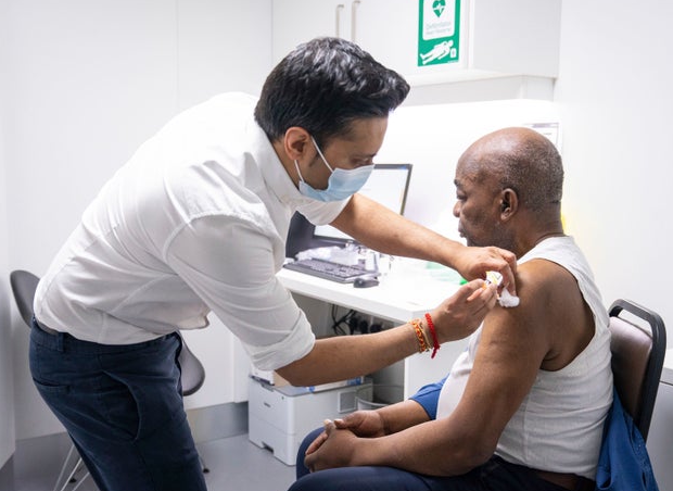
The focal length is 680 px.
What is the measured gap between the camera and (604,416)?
1341 millimetres

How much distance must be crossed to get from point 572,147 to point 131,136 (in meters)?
1.84

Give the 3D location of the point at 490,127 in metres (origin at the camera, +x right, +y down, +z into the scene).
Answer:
(0.60, -0.46, 2.67)

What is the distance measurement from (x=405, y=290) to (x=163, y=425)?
3.84 ft

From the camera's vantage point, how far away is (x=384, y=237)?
1.67m

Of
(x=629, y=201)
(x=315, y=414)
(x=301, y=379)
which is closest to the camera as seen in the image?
(x=301, y=379)

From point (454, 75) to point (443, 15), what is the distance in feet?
0.68

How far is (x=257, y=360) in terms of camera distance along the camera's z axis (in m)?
1.25

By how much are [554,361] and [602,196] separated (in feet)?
3.81

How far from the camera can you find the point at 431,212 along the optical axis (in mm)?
2892

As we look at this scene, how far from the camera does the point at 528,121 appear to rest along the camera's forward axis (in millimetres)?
2495

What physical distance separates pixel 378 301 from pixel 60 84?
1649 millimetres

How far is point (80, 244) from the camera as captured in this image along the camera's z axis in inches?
54.0

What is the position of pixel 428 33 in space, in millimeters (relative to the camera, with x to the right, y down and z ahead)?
(322, -744, 2404)

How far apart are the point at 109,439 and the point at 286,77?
802mm

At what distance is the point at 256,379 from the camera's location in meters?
3.18

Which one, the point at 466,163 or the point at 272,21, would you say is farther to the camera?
the point at 272,21

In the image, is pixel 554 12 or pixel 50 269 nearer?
pixel 50 269

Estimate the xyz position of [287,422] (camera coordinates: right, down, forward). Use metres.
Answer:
(-0.21, 0.76, 2.93)

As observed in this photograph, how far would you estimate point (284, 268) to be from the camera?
114 inches

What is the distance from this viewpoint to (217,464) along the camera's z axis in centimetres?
298

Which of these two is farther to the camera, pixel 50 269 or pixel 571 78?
pixel 571 78

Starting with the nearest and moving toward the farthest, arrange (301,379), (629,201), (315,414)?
(301,379) < (629,201) < (315,414)
